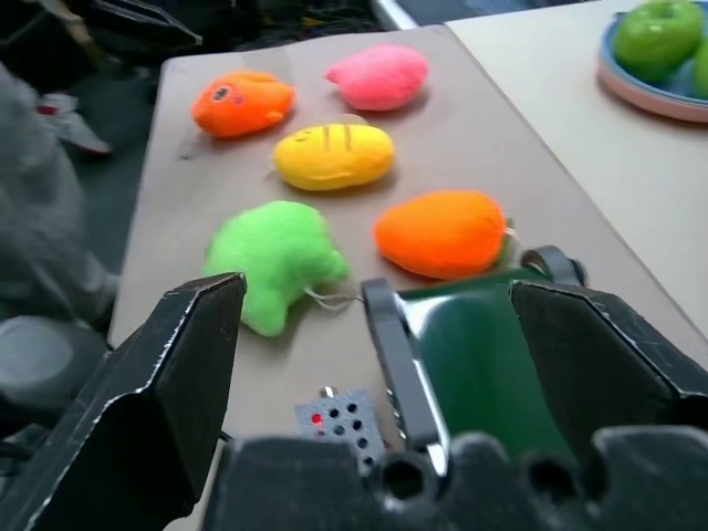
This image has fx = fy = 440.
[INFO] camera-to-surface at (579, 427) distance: 77 mm
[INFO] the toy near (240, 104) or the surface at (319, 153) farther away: the toy near (240, 104)
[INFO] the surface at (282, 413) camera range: 256 mm
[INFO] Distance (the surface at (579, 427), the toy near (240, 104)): 422 mm
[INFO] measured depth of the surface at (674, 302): 288 mm
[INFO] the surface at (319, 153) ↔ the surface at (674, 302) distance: 278 mm
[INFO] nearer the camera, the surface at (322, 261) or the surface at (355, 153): the surface at (322, 261)
